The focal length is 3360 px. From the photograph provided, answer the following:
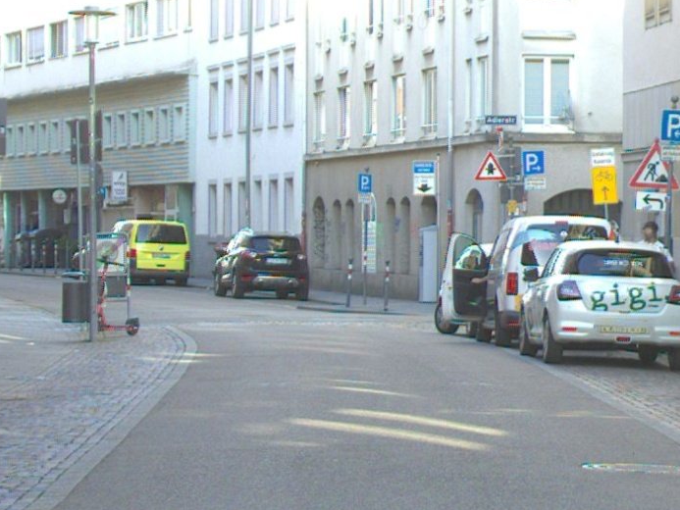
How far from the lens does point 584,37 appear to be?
2728 inches

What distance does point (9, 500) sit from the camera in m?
19.1

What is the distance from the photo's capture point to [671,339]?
39672 millimetres

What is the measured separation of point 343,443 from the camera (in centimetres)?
2286

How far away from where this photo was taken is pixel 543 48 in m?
69.2
